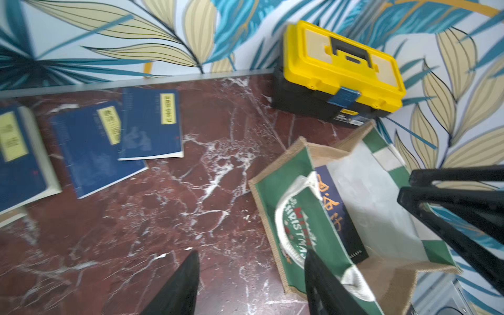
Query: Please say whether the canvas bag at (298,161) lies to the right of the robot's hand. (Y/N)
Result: Y
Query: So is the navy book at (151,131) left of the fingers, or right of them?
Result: Confirmed: left.
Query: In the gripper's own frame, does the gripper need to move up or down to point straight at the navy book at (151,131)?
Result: For pointing at the navy book at (151,131), the required vertical shift in the gripper's frame is down.
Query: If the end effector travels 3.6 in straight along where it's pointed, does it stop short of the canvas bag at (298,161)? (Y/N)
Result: Y
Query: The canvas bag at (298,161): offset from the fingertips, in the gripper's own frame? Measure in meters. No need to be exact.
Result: Go 0.07 m to the right, 0.04 m down and 0.18 m forward.
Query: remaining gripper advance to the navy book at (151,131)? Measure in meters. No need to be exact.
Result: 0.34 m along the approach axis.
